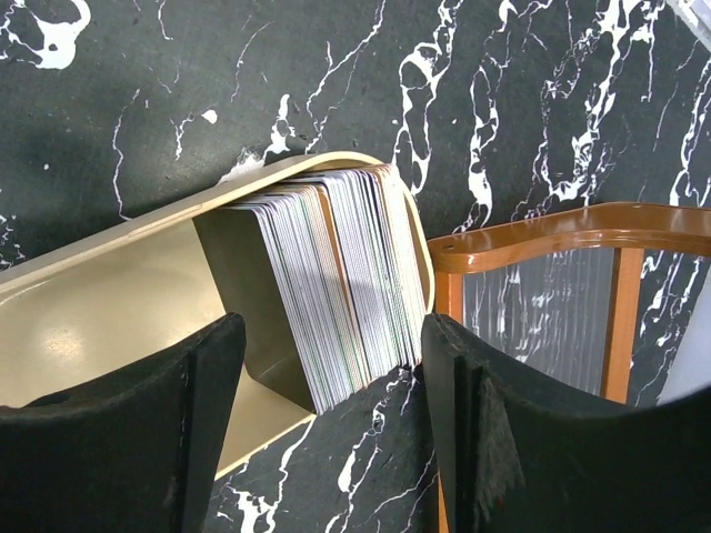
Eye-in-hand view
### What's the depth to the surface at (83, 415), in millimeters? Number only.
61

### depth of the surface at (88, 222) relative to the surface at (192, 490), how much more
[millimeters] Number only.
75

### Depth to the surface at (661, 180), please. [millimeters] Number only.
353

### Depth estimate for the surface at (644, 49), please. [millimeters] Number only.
307

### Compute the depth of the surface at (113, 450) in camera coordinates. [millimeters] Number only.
64

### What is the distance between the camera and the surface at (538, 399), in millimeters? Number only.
72

